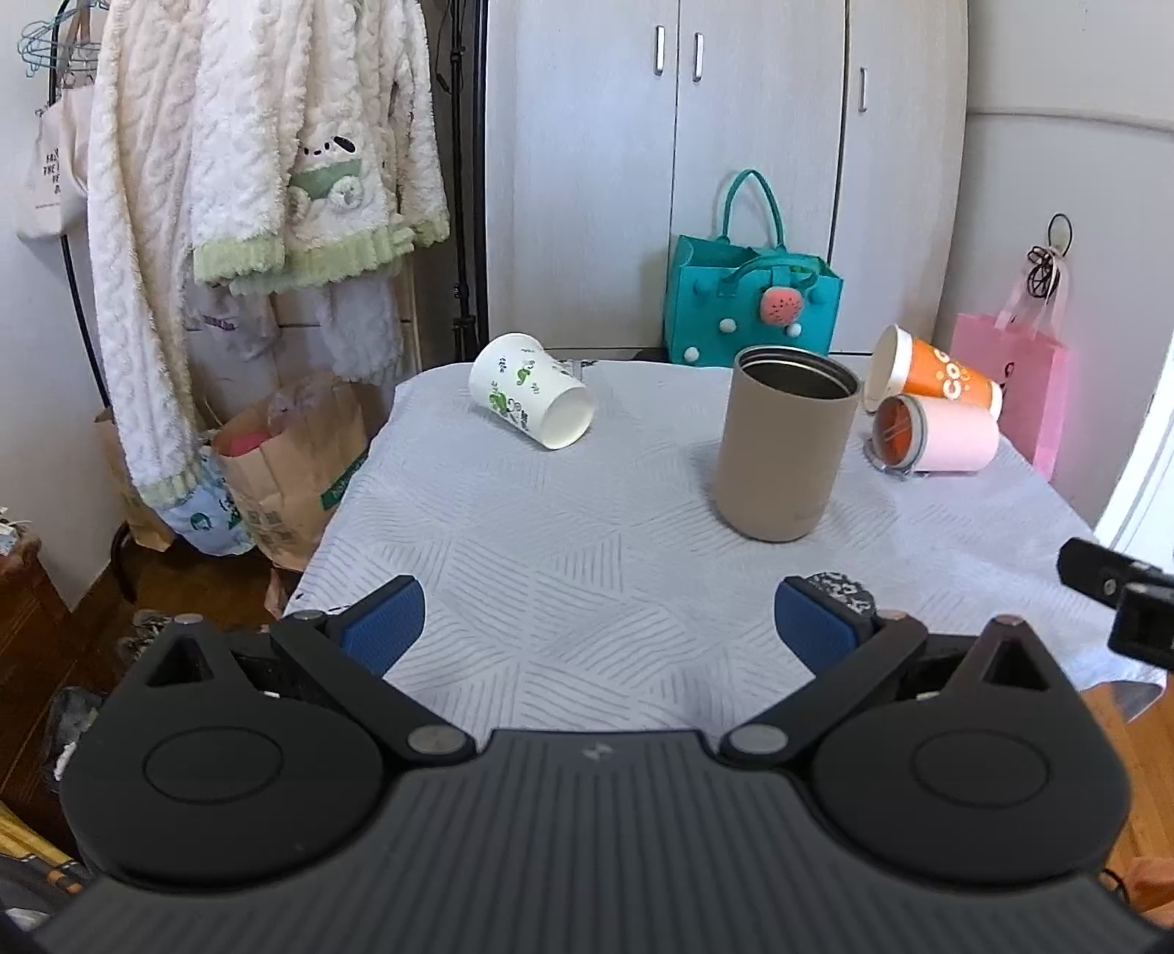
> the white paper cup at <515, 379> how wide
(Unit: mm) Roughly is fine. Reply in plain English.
In reality, the white paper cup at <515, 379> is 57 millimetres wide.
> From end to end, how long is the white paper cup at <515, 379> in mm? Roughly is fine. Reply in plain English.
In real life, the white paper cup at <515, 379> is about 99 millimetres long.
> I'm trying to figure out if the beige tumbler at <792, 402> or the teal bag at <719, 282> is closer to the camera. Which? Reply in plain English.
Looking at the beige tumbler at <792, 402> and the teal bag at <719, 282>, the camera sits closer to the beige tumbler.
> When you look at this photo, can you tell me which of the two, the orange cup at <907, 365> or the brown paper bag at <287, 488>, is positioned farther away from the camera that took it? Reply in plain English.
In terms of distance to the camera, between the orange cup at <907, 365> and the brown paper bag at <287, 488> the larger belongs to the brown paper bag.
